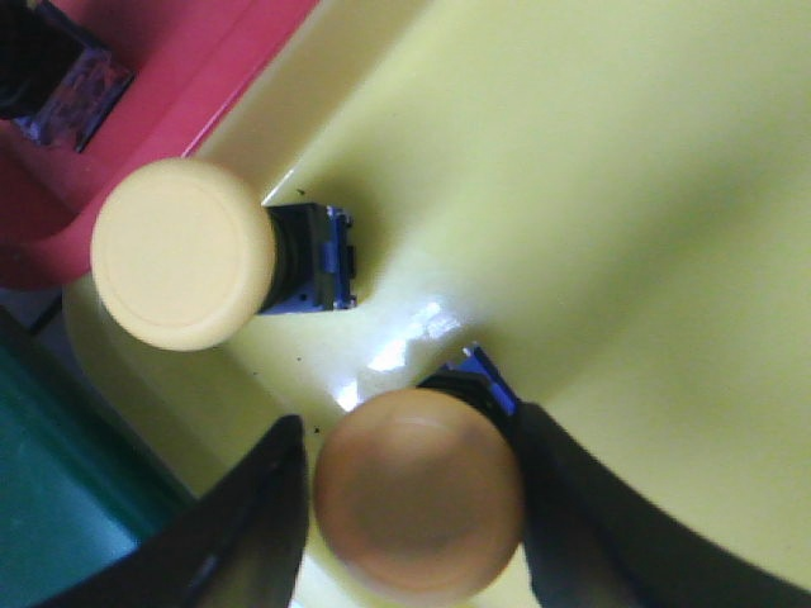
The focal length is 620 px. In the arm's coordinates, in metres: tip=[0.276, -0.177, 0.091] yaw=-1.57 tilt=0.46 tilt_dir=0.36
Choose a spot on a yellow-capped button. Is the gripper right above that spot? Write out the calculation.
Yellow-capped button: pixel (418, 495)
Spot straight below the gripper: (417, 460)
Gap right in the image ≈ 0.003 m
Gap up in the image ≈ -0.003 m
Image right, in the arm's axes = (cos(yaw), sin(yaw)) = (cos(-1.57), sin(-1.57)) = (0.001, -1.000)
Image up, in the arm's axes = (-sin(yaw), cos(yaw)) = (1.000, 0.001)
Move = gap right × image right + gap up × image up = 0.003 × (0.001, -1.000) + (-0.003) × (1.000, 0.001) = (-0.003, -0.003) m
New position = tip + move = (0.276, -0.177) + (-0.003, -0.003) = (0.273, -0.180) m
Distance to move = √((-0.003)² + (-0.003)²) = 0.004 m
Lined up (within 0.02 m)? 0.004 < 0.02, so yes
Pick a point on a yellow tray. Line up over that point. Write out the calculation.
Yellow tray: pixel (608, 190)
Spot straight below the gripper: (417, 460)
Gap right in the image ≈ 0.046 m
Gap up in the image ≈ 0.065 m
Image right, in the arm's axes = (cos(yaw), sin(yaw)) = (cos(-1.57), sin(-1.57)) = (0.001, -1.000)
Image up, in the arm's axes = (-sin(yaw), cos(yaw)) = (1.000, 0.001)
Move = gap right × image right + gap up × image up = 0.046 × (0.001, -1.000) + 0.065 × (1.000, 0.001) = (0.065, -0.046) m
New position = tip + move = (0.276, -0.177) + (0.065, -0.046) = (0.341, -0.223) m
Distance to move = √(0.065² + (-0.046)²) = 0.080 m
Lined up already (within 0.02 m)? 0.080 ≥ 0.02, so no
